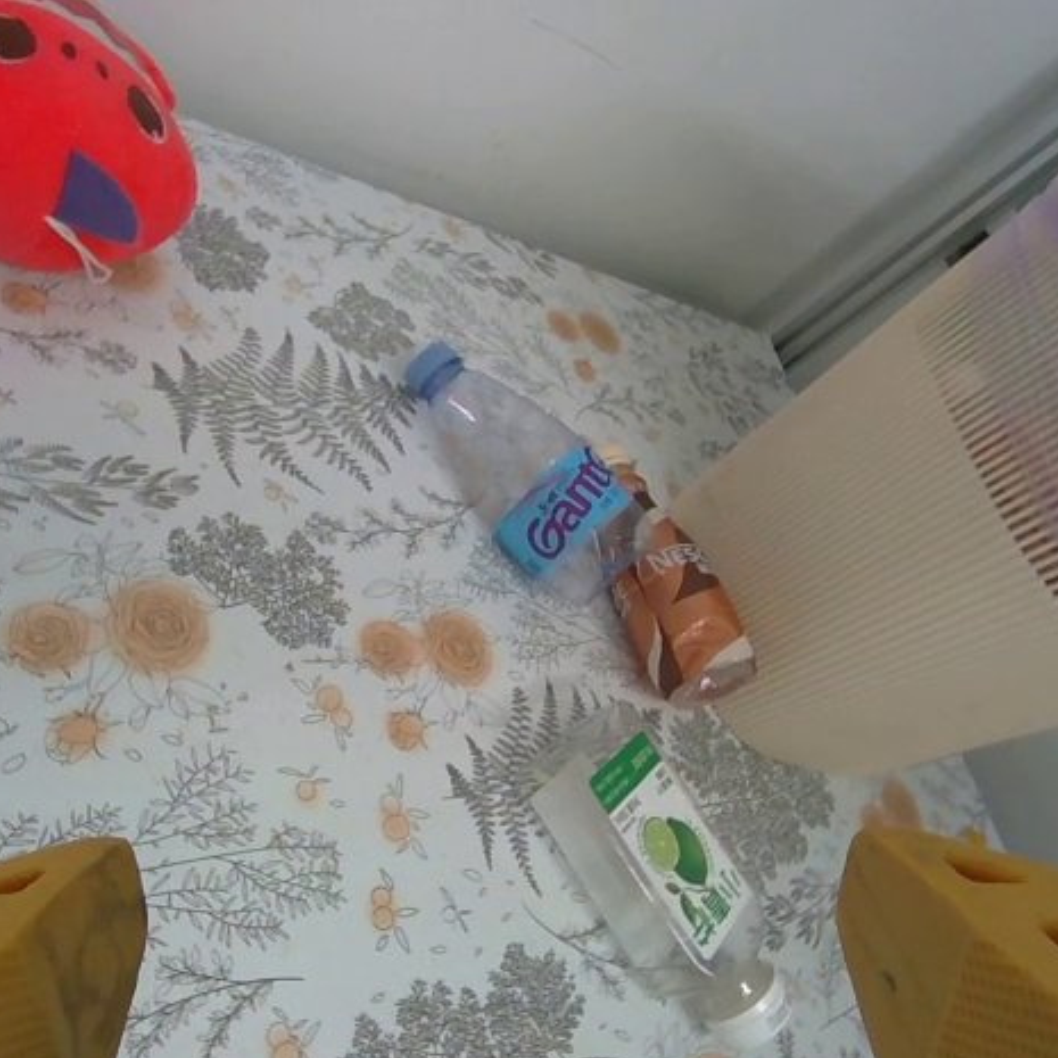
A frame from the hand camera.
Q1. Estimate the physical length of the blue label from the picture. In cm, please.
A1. 6.9

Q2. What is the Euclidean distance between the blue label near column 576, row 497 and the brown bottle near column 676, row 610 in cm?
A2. 8.9

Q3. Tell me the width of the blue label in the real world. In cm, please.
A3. 3.8

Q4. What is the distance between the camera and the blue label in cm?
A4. 45.1

